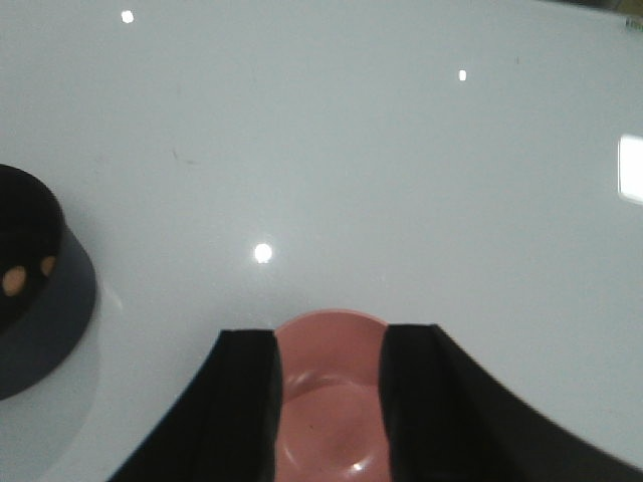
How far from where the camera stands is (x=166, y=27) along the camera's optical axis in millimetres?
631

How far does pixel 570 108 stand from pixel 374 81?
22.2 cm

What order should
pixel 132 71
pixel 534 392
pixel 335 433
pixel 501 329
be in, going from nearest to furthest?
pixel 335 433 → pixel 534 392 → pixel 501 329 → pixel 132 71

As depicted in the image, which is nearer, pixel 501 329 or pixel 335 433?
pixel 335 433

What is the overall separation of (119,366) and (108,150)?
235 millimetres

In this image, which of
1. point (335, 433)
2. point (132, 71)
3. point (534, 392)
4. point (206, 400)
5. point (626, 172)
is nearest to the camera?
point (206, 400)

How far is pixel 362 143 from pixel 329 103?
0.07 metres

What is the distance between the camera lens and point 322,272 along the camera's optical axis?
43.9 cm

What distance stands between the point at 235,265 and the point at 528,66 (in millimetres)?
430

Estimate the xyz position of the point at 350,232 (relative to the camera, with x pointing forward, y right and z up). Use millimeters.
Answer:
(464, 30, -3)

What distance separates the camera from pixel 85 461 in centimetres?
35.1

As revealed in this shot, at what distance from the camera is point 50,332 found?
0.36 m

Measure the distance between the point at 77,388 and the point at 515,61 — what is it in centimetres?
57.9

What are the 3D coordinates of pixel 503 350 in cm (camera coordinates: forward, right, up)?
(40.3, 15.0, -9.8)

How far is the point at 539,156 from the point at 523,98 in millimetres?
87

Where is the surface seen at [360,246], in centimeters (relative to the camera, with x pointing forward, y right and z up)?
(45.6, 3.8, -1.6)

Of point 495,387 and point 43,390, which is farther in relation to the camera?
point 43,390

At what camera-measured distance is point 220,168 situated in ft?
1.66

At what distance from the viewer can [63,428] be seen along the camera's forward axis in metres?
0.36

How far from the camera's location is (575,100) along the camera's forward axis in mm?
570

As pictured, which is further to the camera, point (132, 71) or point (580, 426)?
point (132, 71)

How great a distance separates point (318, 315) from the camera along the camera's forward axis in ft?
1.16

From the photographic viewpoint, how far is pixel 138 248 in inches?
17.73
